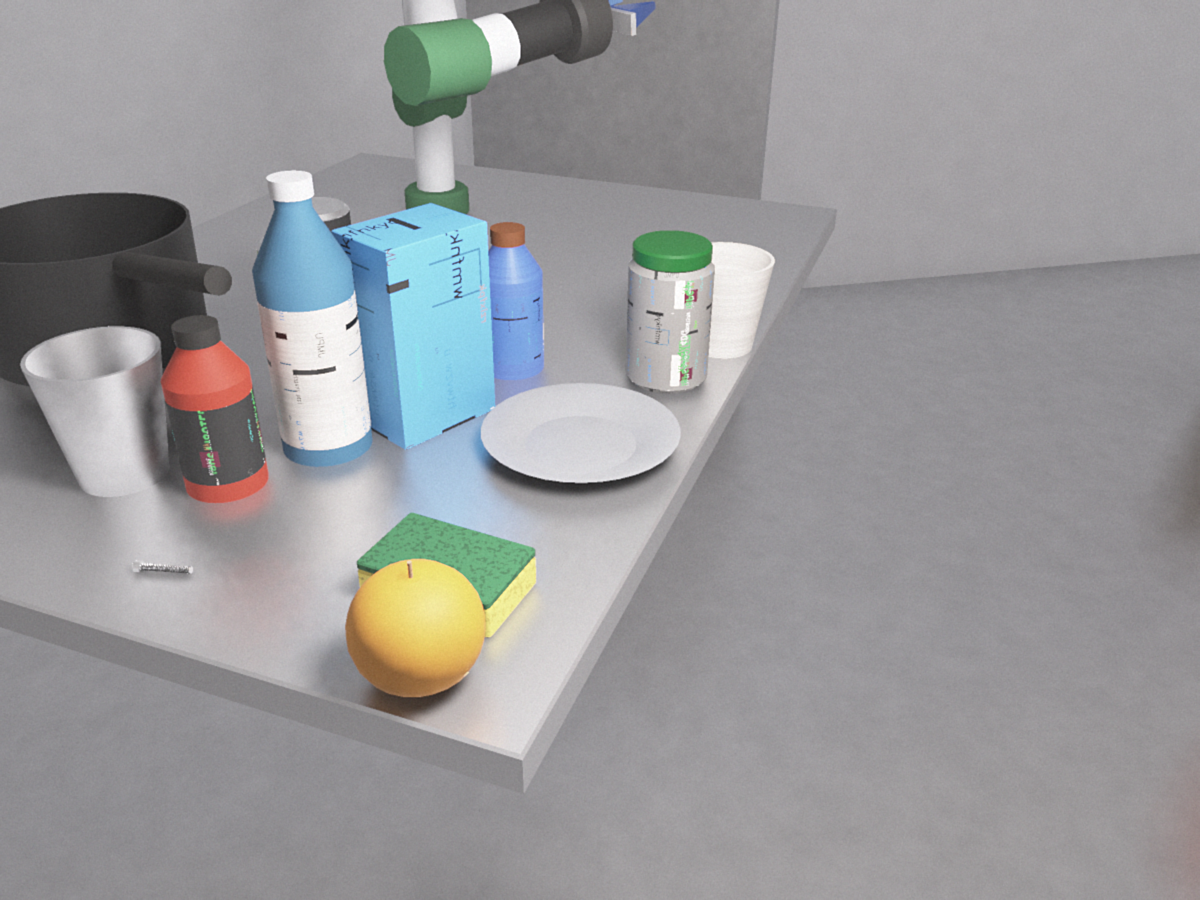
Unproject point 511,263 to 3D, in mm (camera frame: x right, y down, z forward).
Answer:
(-76, -159, 862)

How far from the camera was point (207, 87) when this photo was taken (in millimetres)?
2761

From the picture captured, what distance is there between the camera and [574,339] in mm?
985

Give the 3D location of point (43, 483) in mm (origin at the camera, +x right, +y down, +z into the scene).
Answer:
(-415, 25, 754)

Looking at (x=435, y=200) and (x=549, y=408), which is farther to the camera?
(x=435, y=200)

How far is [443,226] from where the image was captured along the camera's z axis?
765mm

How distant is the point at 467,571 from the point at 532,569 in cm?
4.5

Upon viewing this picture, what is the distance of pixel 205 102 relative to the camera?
277.8 centimetres

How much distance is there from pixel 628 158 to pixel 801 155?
2.956ft

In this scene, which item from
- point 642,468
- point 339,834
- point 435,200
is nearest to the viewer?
point 642,468

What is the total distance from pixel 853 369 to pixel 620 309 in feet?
6.809

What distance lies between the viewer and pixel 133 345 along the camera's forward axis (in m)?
0.755

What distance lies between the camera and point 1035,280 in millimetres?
3630

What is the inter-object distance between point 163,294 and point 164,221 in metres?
0.136

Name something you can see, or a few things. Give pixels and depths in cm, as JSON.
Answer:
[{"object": "bottle", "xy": [515, 304], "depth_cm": 87.2}, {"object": "bolt", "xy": [160, 567], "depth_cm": 66.0}]

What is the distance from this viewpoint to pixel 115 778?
5.433ft

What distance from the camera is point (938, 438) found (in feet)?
8.680

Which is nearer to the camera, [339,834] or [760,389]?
[339,834]
